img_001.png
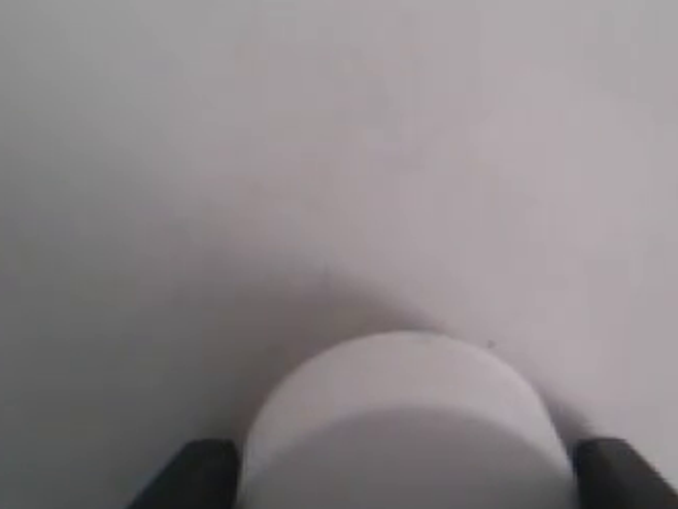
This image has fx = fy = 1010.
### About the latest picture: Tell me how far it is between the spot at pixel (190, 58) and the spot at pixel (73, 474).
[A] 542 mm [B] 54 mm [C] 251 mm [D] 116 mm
[B] 54 mm

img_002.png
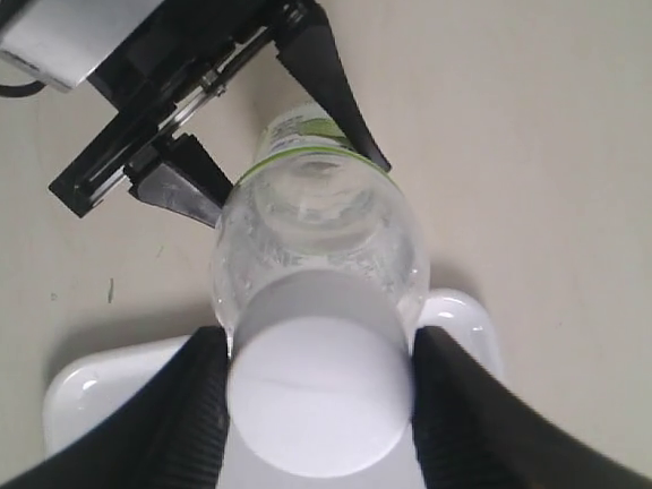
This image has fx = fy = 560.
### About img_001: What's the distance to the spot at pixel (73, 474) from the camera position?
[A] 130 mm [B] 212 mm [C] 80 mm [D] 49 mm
[A] 130 mm

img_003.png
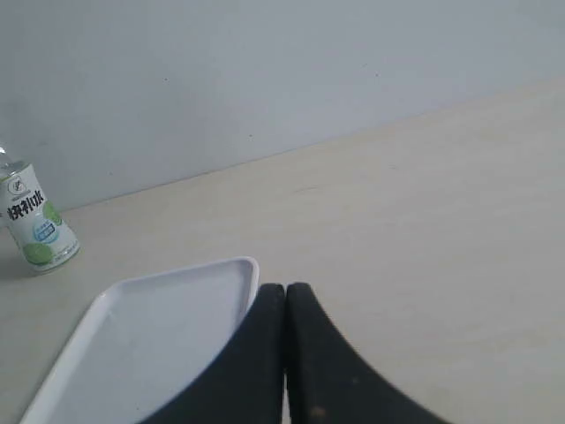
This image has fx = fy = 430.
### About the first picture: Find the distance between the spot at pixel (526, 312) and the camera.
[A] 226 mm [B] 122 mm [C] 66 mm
[B] 122 mm

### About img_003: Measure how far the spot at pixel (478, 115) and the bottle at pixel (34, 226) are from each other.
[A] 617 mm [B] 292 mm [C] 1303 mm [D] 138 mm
[A] 617 mm

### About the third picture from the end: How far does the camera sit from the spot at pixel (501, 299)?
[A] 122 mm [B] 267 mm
[A] 122 mm

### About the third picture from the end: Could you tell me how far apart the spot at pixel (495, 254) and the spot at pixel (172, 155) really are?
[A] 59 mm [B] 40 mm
[B] 40 mm

